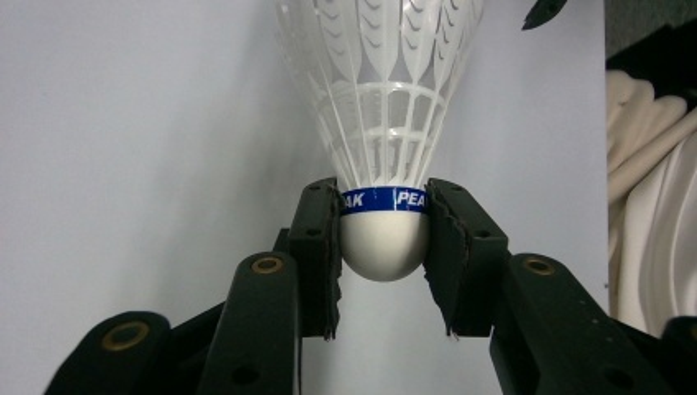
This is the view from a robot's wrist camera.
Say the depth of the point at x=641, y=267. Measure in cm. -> 23.0 cm.
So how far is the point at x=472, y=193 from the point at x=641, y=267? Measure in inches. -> 5.4 in.
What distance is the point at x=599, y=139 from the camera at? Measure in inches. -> 8.2 in.
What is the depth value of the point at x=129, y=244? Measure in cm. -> 18.0 cm.
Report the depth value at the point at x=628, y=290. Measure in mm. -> 228 mm.
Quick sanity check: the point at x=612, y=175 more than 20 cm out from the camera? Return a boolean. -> True
